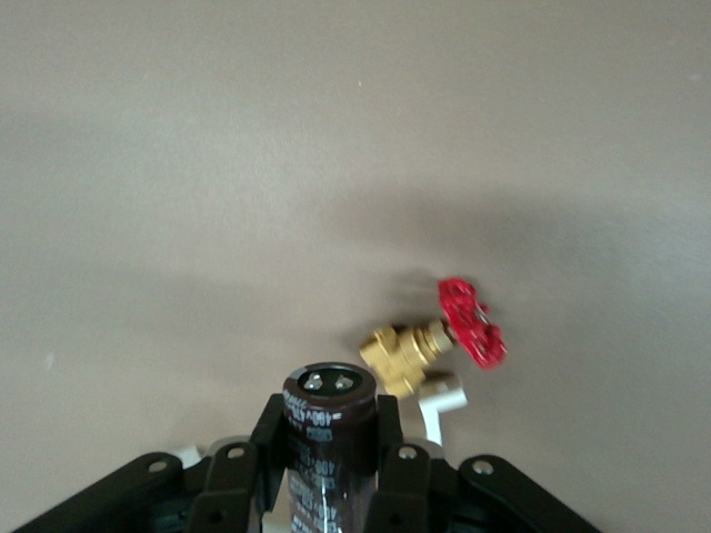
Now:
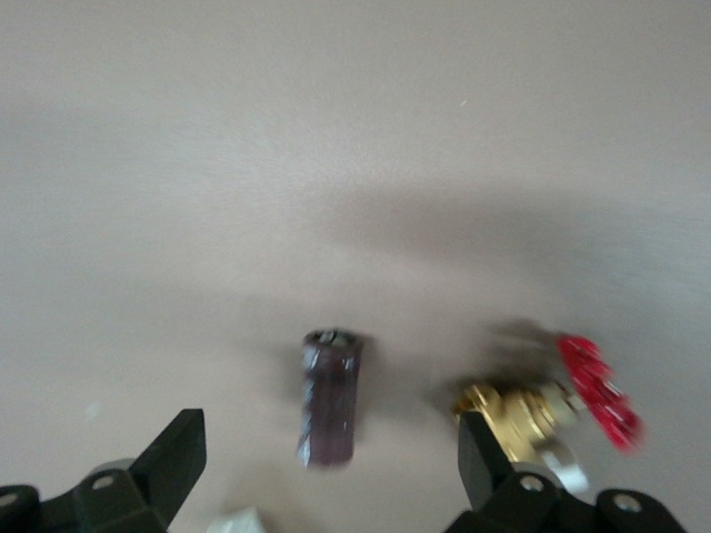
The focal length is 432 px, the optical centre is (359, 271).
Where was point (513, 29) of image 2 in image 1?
[400, 22]
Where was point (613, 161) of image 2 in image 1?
[486, 133]
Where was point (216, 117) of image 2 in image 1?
[152, 99]
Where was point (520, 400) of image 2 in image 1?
[411, 336]
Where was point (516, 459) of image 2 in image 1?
[408, 384]
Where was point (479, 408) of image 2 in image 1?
[378, 343]
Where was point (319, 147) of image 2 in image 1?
[241, 124]
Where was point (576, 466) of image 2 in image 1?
[460, 388]
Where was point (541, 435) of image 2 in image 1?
[425, 362]
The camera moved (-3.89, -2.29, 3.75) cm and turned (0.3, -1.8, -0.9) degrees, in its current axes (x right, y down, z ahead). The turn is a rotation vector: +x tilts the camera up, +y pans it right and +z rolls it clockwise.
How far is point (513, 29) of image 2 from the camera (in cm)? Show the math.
Same point in image 1: (400, 22)
Lens distortion: small
With the camera's turn undone = (400, 22) rotated by (-0.3, 1.8, 0.9) degrees = (417, 25)
Shift in x = 417 - 513 = -96 px
Pixels from centre = 417 - 359 = 58 px
Depth = (focal length × move right - pixels from centre × move ahead) / shift = (432 × (-3.89) - 58 × 3.75) / (-96) = (-1680.48 - 217.5) / (-96) = -1897.98 / (-96) = 19.8 cm
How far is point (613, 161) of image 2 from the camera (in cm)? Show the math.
Same point in image 1: (486, 133)
Lens distortion: small
With the camera's turn undone = (486, 133) rotated by (-0.3, 1.8, 0.9) degrees = (503, 136)
Shift in x = 503 - 613 = -110 px
Pixels from centre = 503 - 359 = 144 px
Depth = (focal length × move right - pixels from centre × move ahead) / shift = (432 × (-3.89) - 144 × 3.75) / (-110) = (-1680.48 - 540) / (-110) = -2220.48 / (-110) = 20.2 cm
